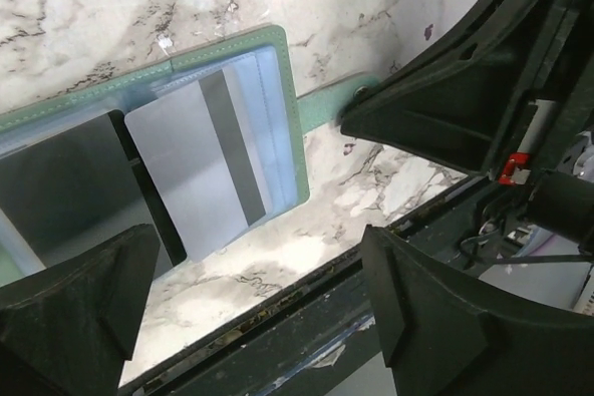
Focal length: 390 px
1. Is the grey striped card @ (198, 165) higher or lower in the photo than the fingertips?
higher
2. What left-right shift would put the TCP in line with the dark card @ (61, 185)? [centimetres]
left: 7.8
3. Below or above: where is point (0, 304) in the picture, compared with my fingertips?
below
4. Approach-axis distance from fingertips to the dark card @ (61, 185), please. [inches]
0.7
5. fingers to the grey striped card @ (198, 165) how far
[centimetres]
5.2
